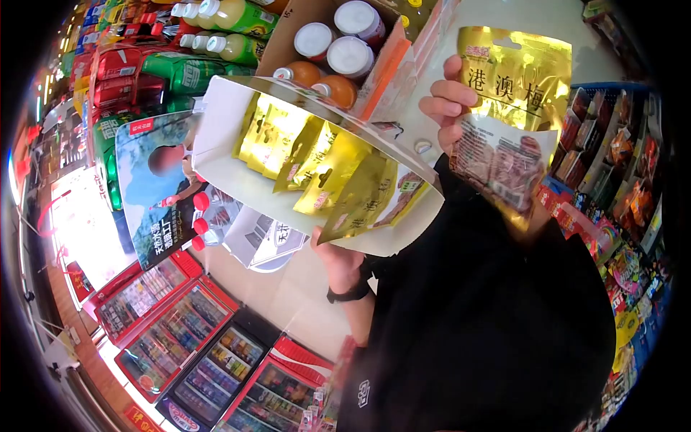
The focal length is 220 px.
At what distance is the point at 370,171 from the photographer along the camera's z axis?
0.601 feet

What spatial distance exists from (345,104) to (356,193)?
25.7cm

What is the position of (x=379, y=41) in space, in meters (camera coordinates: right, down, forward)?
(0.074, -0.344, 0.345)

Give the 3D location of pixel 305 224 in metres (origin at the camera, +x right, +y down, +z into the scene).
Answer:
(-0.043, 0.015, 0.250)

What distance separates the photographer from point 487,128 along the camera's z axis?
13.7cm

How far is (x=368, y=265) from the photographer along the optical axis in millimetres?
341

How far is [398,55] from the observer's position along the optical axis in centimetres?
46.2

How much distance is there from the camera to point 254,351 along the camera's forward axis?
2.24 metres

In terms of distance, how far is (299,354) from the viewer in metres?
2.41

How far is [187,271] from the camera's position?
254.9cm

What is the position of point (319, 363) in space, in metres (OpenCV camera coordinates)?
(-0.308, 1.994, 2.394)

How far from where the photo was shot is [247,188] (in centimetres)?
23.9

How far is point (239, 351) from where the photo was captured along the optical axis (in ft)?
7.24
